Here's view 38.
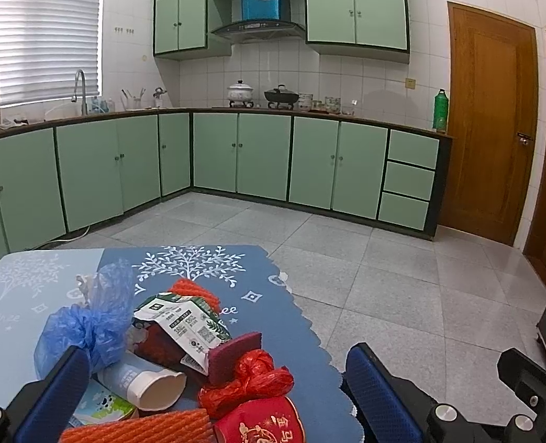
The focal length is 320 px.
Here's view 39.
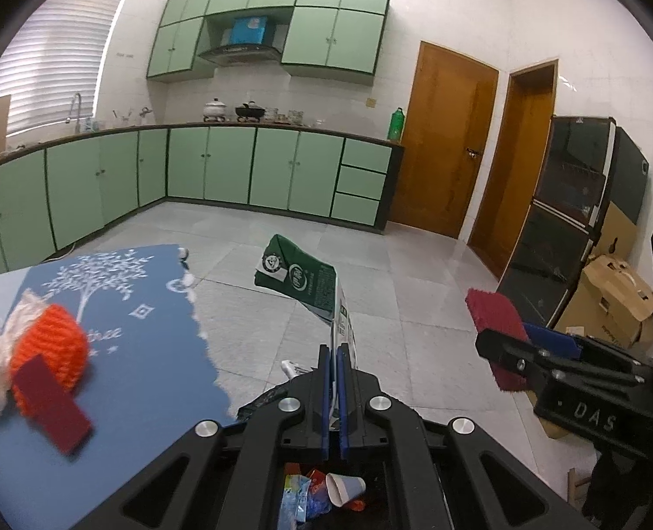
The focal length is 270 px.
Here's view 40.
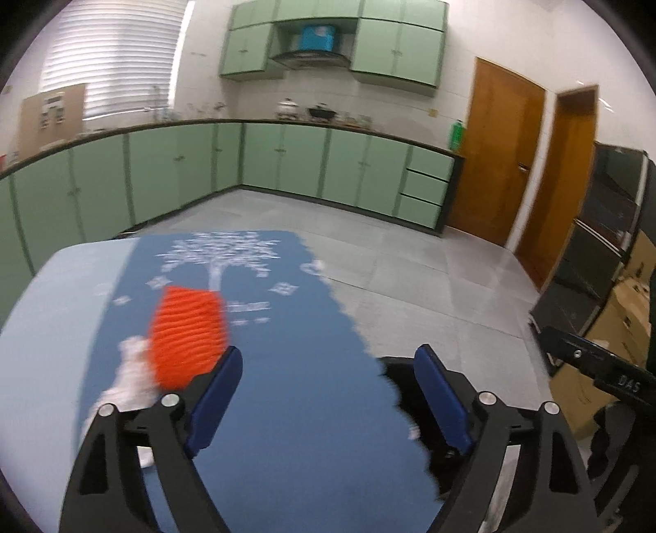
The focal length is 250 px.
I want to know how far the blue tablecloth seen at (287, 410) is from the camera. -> The blue tablecloth seen at (287, 410) sits about 0.20 m away.
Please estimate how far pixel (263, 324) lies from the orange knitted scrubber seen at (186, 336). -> Somewhere around 0.10 m.
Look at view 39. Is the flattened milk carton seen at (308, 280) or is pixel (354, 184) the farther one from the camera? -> That's pixel (354, 184).
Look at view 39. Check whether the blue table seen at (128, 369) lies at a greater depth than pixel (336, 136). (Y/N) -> N
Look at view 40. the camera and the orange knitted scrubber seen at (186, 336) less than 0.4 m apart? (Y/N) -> Y
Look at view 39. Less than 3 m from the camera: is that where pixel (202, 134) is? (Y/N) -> Y
